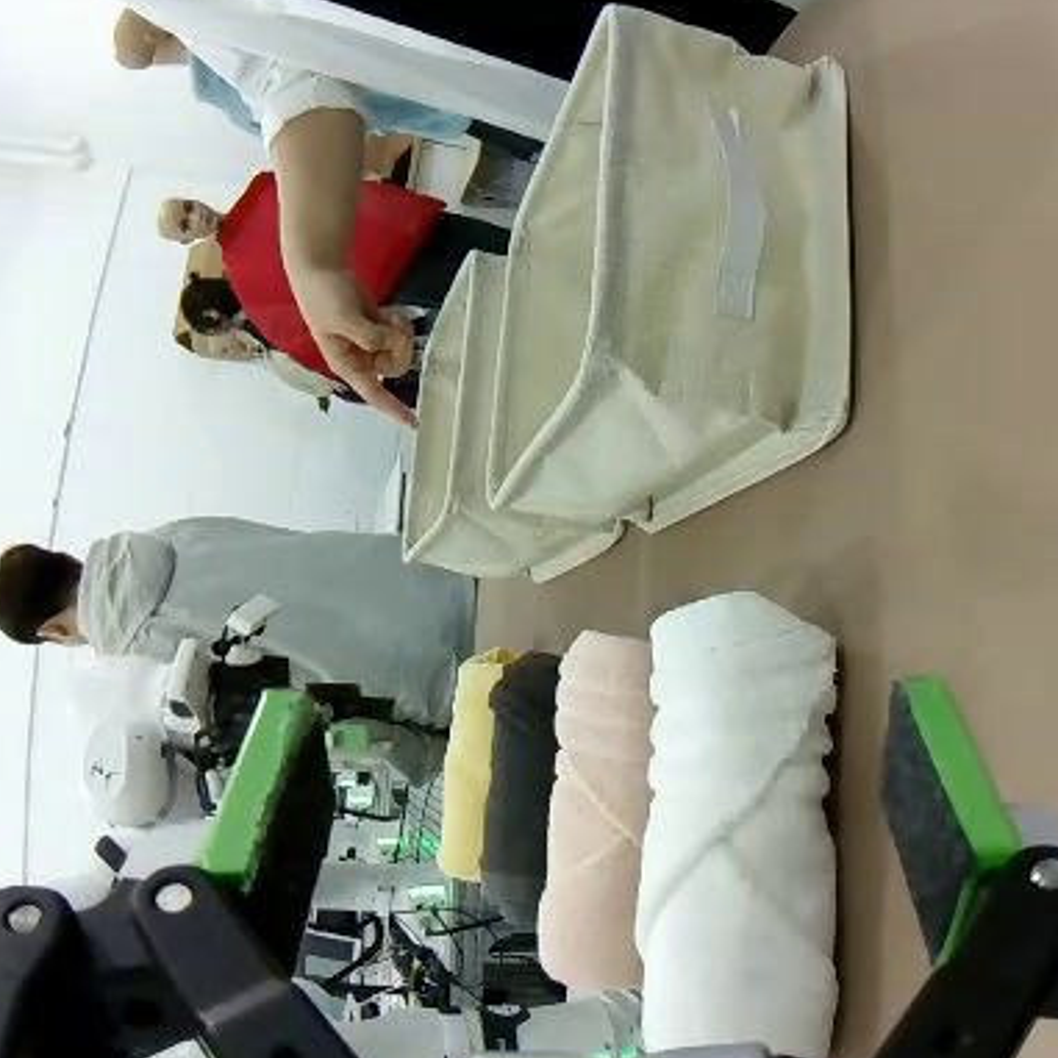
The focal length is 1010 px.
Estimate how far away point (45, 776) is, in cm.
375.9
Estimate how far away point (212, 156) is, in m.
4.51
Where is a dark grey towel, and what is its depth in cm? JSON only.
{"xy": [515, 867], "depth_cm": 71.4}
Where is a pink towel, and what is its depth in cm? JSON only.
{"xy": [601, 798], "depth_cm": 57.0}
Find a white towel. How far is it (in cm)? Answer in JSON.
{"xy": [737, 917], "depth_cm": 37.8}
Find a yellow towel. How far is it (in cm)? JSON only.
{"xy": [459, 759], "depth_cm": 92.4}
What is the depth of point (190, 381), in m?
4.49
